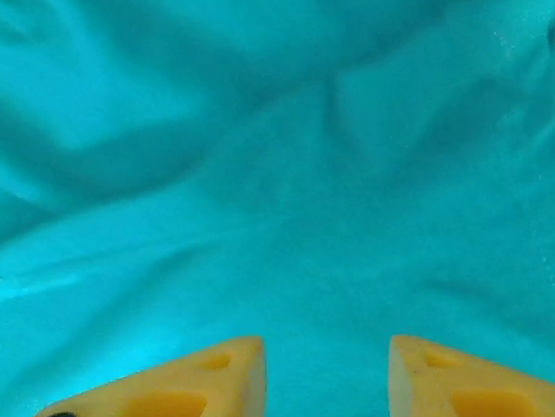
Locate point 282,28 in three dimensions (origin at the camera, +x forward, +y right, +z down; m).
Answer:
(0.135, 0.001, -0.050)

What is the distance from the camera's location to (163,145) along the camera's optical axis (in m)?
0.155

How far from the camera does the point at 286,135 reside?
0.467ft

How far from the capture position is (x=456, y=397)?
0.069 m

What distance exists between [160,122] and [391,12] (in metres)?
0.074

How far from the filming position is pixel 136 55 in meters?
0.149

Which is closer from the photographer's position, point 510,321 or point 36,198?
point 510,321

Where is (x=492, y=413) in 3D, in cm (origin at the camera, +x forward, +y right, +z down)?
(7.1, 3.1, 3.0)

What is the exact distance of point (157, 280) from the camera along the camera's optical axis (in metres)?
0.174

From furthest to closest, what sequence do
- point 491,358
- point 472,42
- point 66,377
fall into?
point 66,377, point 491,358, point 472,42

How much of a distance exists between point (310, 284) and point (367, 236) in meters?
0.024

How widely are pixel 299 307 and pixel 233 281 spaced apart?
22 millimetres

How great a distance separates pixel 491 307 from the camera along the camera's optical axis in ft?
0.457

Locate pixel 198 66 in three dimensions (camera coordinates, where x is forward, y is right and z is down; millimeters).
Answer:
(144, -23, -41)

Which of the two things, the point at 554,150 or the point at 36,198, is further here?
the point at 36,198

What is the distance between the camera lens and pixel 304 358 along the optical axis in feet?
0.539

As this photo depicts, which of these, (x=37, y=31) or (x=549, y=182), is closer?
(x=549, y=182)

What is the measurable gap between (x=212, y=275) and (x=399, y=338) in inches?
3.47

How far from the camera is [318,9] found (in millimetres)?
131

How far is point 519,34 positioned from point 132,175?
119 millimetres

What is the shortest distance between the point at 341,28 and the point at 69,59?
0.083 metres

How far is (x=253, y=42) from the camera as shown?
0.138 m

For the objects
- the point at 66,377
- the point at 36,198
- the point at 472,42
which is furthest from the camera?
the point at 66,377
